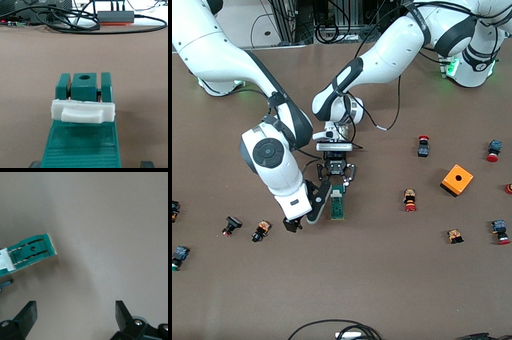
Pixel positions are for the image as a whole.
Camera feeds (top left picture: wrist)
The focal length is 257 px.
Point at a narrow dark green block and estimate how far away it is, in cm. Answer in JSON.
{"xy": [81, 155], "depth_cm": 14.1}
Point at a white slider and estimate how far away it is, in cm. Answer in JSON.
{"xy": [83, 112], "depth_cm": 15.0}
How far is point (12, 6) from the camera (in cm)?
73.2
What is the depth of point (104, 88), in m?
0.18
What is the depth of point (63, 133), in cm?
15.9
